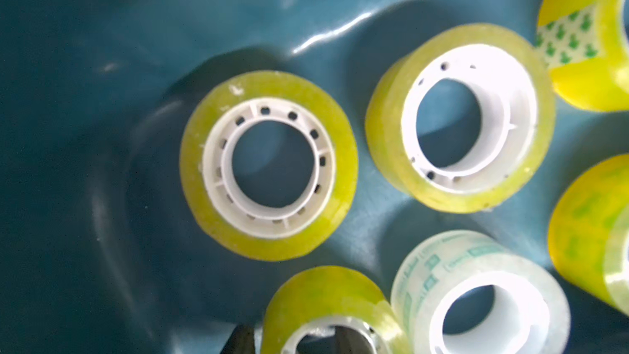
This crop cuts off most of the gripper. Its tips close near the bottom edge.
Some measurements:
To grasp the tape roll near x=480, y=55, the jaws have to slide right.
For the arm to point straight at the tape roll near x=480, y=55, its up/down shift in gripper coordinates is 8.2 cm up.
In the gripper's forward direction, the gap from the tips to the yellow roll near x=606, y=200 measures 1.4 cm.
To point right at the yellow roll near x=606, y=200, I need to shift 9.9 cm to the right and 4.4 cm up.
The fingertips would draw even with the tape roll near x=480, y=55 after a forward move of 2.5 cm.
